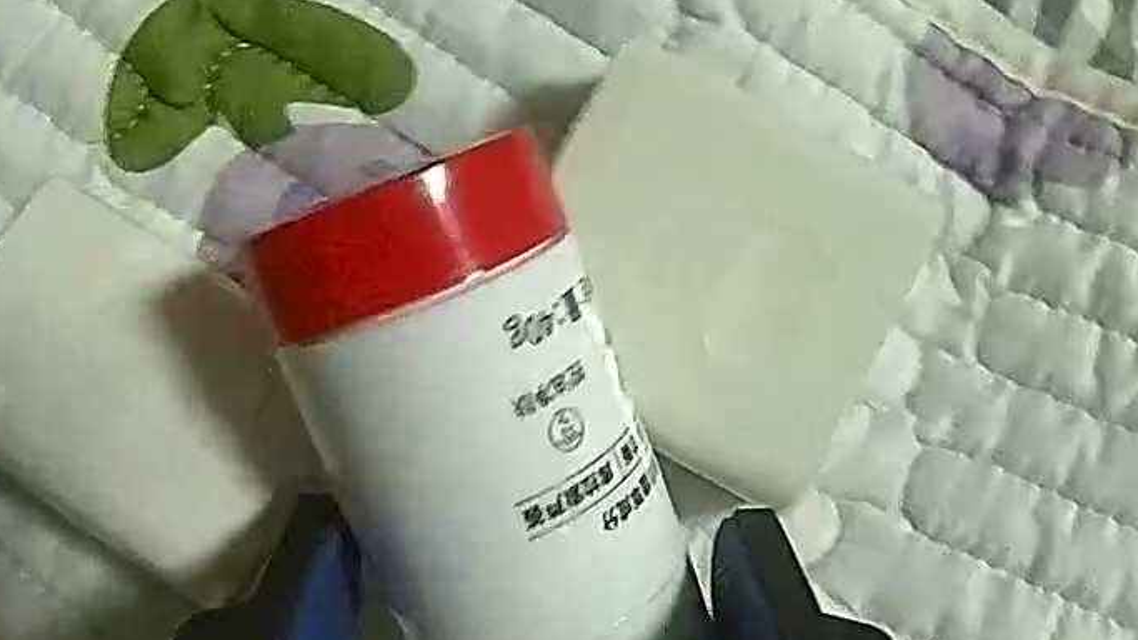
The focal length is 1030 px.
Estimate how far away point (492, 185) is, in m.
0.097
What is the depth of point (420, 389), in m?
0.096
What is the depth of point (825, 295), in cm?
13.1
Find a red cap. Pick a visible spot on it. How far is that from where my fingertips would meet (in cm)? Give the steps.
Where the fingertips would meet: pixel (543, 545), depth ≈ 12.9 cm
Red cap: pixel (394, 244), depth ≈ 9.4 cm
Ahead = object depth − fingertip depth = 9.4 − 12.9 = -3.5 cm
Right of the fingertips ≈ -1.4 cm
Down from the fingertips ≈ -3.8 cm
Total distance = √(ahead² + right² + down²) = √((-3.5)² + (-1.4)² + (-3.8)²) = 5.4 cm
